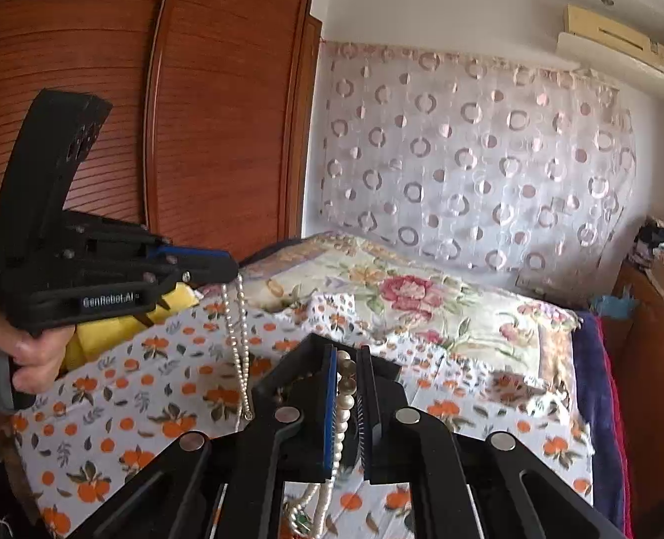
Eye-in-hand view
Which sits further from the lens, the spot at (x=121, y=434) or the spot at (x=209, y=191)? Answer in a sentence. The spot at (x=209, y=191) is the farther one.
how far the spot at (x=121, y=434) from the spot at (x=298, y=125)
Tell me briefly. roughly 142.5 centimetres
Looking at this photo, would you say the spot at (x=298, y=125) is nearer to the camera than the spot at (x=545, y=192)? yes
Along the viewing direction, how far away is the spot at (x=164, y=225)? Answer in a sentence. That's 92.4 centimetres.
